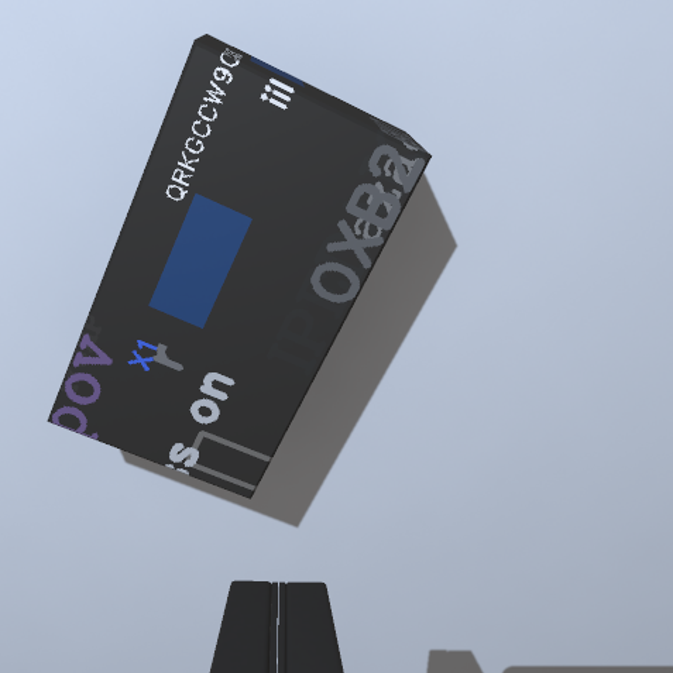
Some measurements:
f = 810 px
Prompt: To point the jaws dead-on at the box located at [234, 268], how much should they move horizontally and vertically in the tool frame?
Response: left by 11 mm and up by 18 mm

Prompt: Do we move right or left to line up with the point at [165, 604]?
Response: left

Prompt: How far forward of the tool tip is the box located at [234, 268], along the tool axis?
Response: 98 mm

